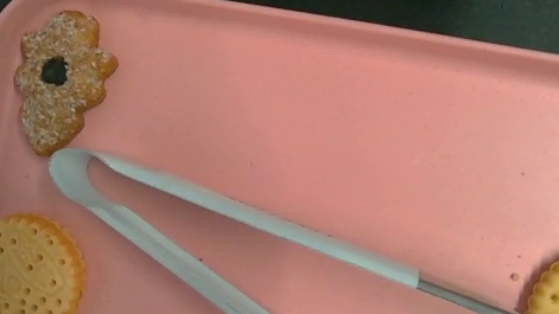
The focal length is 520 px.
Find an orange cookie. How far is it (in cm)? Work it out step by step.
Position in the image: (64, 69)
Edges: (37, 32), (84, 123)
Size in the image = √((84 - 37)² + (123 - 32)²) = 102 px
True size ≈ 3.9 cm
Distance = focal length · true size / size in the image = 520 · 3.9 / 102 = 19.9 cm
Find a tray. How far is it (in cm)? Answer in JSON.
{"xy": [477, 157], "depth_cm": 18.8}
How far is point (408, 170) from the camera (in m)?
0.190
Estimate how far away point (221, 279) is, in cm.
19.4
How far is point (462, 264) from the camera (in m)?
0.186
